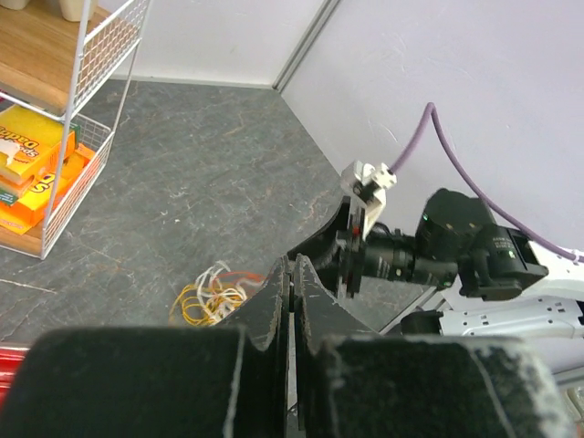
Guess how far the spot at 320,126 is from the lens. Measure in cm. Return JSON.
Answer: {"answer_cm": 102.6}
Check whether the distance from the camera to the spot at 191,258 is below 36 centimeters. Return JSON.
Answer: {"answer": false}
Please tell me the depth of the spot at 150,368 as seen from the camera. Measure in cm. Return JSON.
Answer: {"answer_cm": 3.1}
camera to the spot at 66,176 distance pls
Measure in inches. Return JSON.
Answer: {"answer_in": 19.3}
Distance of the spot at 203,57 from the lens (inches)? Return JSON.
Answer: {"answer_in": 33.4}
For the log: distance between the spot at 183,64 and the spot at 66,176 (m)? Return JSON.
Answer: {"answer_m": 0.458}
